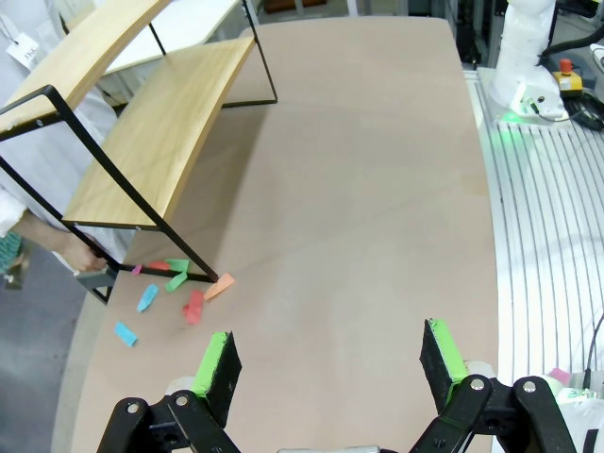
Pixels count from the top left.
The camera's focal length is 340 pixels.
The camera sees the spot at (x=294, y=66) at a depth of 745 millimetres.
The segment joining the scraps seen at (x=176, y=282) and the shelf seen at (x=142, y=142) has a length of 219 millimetres.
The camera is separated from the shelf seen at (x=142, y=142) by 446 millimetres.
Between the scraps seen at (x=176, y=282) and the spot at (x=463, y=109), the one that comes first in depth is the scraps seen at (x=176, y=282).
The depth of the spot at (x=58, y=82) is 239 millimetres.
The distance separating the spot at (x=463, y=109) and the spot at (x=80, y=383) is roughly 1895 millimetres.
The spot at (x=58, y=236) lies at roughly 594 millimetres from the camera.
